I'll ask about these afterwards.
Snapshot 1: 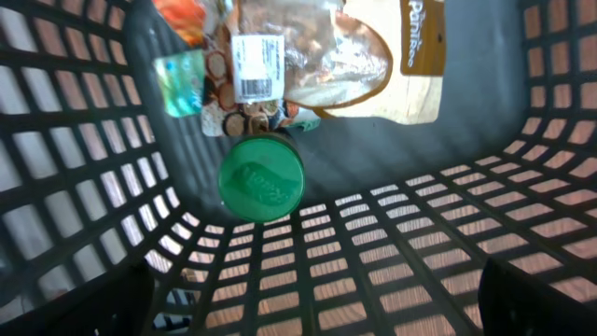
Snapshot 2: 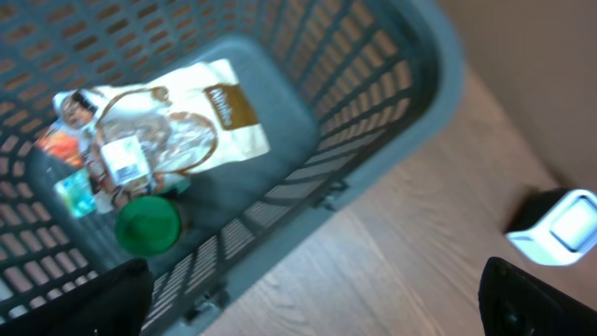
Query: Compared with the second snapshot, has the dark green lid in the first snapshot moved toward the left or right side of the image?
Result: right
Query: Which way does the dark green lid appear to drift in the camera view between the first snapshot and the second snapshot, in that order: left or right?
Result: left
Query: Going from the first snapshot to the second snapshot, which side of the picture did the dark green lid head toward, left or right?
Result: left
